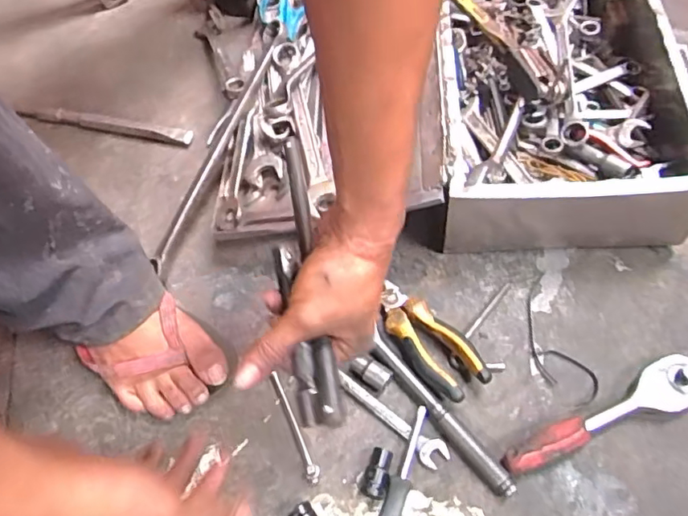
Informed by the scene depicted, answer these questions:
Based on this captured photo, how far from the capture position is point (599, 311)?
0.559 metres

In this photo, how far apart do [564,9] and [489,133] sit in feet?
0.635

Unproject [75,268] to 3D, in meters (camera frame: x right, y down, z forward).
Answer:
(-0.229, 0.009, 0.474)

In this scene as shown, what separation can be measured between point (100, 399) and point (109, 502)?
266mm

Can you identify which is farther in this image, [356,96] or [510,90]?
[510,90]

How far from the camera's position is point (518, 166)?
23.33 inches

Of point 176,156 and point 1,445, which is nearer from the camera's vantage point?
point 1,445

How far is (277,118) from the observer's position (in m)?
0.609

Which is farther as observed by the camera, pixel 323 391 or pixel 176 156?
pixel 176 156

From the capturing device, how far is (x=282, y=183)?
59.5cm

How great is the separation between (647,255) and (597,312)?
0.103 metres

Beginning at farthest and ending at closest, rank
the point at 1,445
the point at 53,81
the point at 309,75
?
1. the point at 53,81
2. the point at 309,75
3. the point at 1,445

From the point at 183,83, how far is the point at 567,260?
0.532m

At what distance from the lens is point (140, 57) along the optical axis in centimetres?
78.7

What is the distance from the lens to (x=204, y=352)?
522mm

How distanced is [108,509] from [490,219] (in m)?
0.457

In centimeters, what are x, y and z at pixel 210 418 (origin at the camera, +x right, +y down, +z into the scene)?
(-12.8, 15.3, 53.4)

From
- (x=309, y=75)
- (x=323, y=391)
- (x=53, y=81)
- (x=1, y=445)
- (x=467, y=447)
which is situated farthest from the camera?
(x=53, y=81)

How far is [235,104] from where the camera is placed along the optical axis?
0.640 meters

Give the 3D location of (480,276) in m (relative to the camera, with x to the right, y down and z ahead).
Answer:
(0.143, 0.020, 0.590)

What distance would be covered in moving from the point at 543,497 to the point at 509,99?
412 mm

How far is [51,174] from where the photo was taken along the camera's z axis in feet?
1.407

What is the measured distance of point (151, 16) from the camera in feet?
2.689
